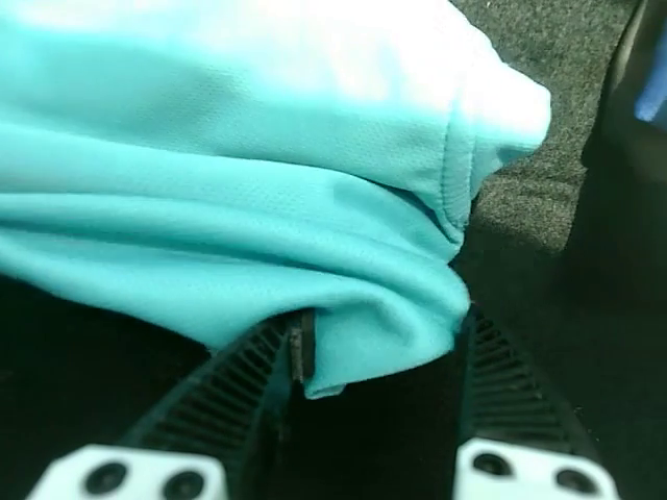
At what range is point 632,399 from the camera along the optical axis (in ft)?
0.643

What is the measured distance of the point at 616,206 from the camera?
0.597 ft

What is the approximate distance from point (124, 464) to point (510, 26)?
0.574ft

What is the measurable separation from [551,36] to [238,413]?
0.163 m

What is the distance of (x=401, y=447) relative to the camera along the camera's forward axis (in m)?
0.194

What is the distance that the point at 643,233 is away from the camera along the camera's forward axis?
0.603 feet

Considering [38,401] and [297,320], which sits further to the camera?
[38,401]

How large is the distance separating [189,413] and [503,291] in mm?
137

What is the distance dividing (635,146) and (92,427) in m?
0.223

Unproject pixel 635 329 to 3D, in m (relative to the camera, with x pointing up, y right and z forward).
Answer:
(-0.034, 0.123, 0.191)

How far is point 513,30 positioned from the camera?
16.9 cm

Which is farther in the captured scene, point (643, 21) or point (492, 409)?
point (643, 21)

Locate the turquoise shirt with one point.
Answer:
(241, 208)

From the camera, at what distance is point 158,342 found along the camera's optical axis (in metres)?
0.182

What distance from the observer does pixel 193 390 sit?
96 millimetres

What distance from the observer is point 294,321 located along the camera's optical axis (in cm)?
12.4

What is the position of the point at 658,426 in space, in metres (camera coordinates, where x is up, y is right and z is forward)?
(-0.077, 0.139, 0.198)

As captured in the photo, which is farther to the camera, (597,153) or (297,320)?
(597,153)
